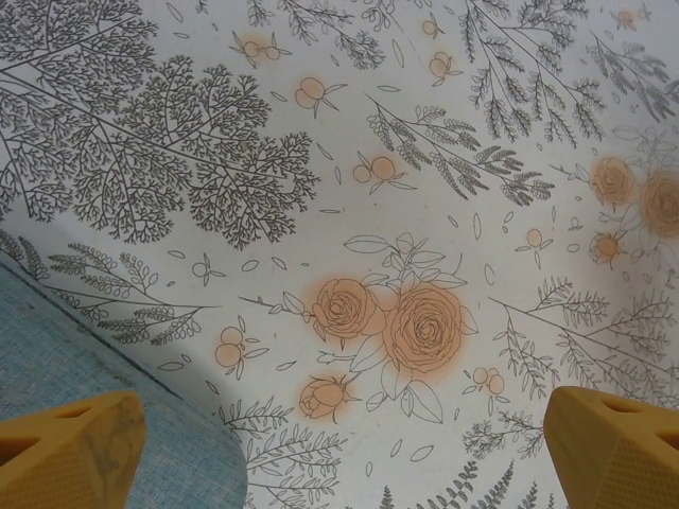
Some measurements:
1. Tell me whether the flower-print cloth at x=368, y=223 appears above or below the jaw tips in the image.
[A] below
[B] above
[B] above
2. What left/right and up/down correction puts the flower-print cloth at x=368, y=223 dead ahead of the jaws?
right 1.2 centimeters, up 0.3 centimeters
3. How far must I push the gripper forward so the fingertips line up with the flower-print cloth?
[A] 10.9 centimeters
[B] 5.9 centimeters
[A] 10.9 centimeters
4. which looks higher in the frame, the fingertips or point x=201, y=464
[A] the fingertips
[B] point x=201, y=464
[A] the fingertips
